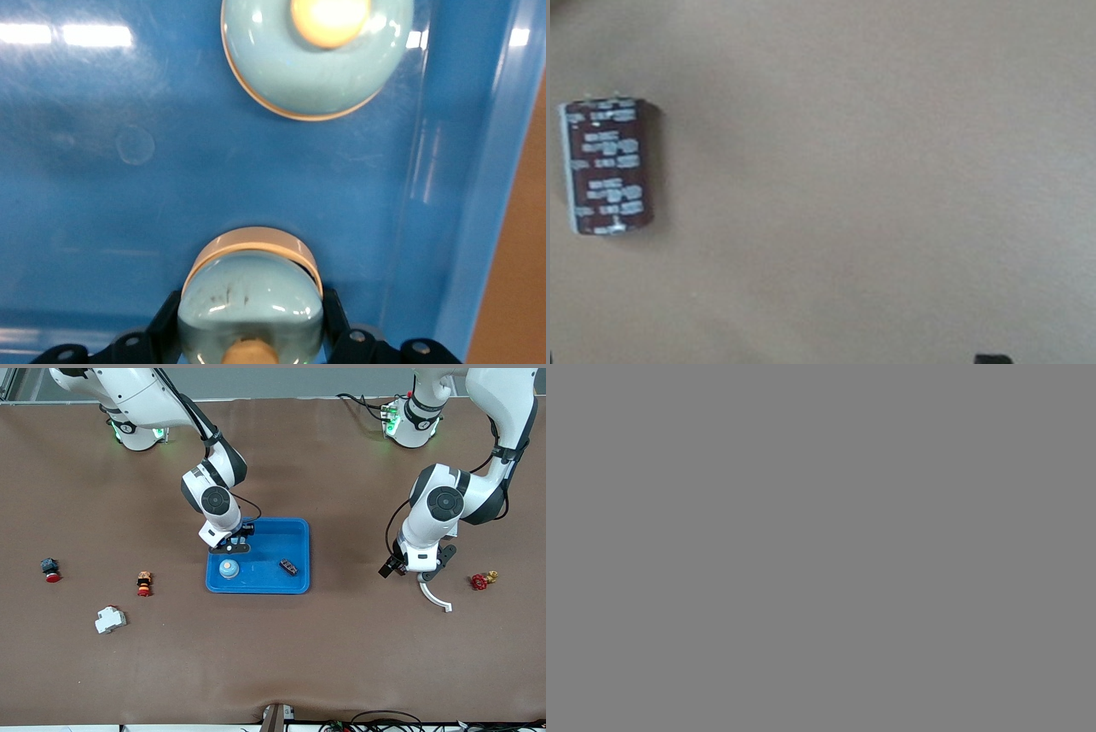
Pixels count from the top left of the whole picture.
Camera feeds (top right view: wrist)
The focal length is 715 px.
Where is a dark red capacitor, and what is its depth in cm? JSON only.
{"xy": [609, 164], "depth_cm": 24.5}
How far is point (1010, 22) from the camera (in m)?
0.27
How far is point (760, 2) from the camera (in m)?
0.27
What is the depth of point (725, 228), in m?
0.27
